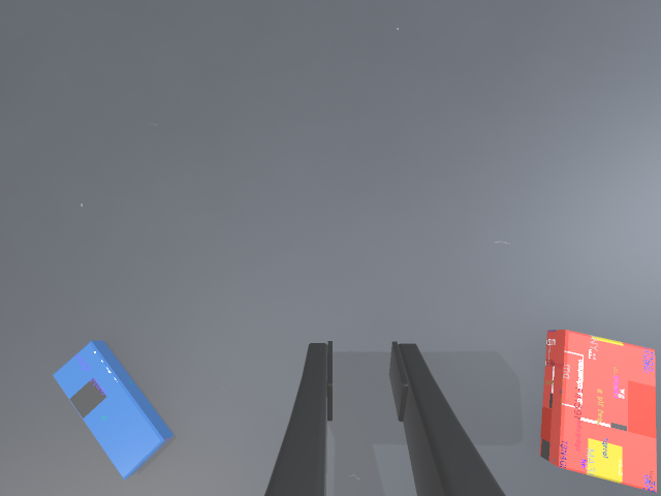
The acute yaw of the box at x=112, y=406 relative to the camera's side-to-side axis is 46°.
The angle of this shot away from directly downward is 15°.
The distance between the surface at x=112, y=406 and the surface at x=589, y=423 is 0.189m.
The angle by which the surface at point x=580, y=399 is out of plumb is 90°.
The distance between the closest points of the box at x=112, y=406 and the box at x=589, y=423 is 0.152m.
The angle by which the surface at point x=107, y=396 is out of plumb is 90°.
